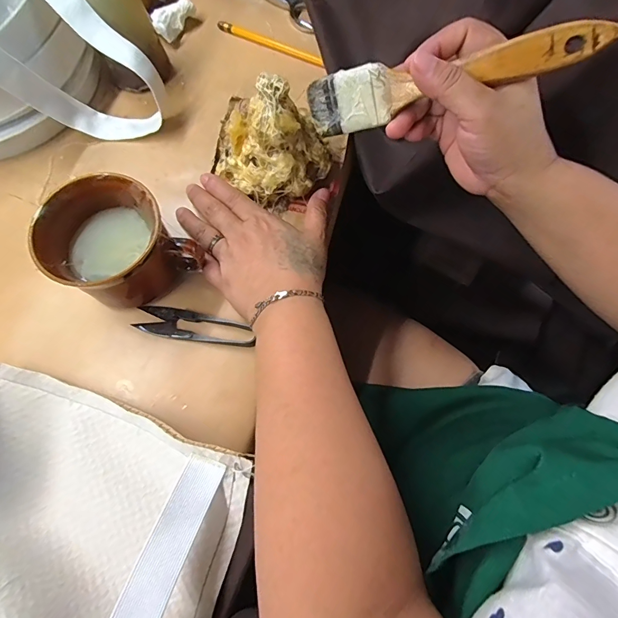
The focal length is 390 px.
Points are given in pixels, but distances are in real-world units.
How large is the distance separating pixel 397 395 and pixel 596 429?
0.203 m

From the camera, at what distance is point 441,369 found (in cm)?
41.0

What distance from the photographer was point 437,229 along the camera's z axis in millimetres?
390

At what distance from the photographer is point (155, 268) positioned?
0.964 ft

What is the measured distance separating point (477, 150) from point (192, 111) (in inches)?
11.09

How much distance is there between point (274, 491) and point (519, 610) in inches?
4.29

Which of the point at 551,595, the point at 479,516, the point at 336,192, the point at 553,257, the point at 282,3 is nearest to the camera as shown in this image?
the point at 551,595

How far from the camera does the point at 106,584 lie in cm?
24.8

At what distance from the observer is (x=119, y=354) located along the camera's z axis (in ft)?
0.993

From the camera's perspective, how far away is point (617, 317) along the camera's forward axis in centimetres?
28.1

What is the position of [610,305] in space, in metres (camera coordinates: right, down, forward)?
(0.215, -0.003, 0.278)

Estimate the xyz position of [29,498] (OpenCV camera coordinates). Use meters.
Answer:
(-0.189, 0.128, 0.264)

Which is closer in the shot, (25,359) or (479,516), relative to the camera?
(479,516)

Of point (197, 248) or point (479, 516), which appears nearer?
point (479, 516)

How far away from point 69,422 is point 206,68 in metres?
0.357

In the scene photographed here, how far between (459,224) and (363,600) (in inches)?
12.38

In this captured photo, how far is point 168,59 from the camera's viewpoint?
39.1 cm

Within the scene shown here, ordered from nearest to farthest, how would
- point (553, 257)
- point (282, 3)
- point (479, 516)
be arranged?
point (479, 516) < point (553, 257) < point (282, 3)

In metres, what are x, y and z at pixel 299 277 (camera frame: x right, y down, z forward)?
(-0.007, -0.022, 0.280)

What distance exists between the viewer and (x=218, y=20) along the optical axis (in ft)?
1.388

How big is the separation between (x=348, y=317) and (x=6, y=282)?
340 mm

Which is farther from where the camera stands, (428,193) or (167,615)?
(428,193)

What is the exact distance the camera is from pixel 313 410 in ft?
0.706
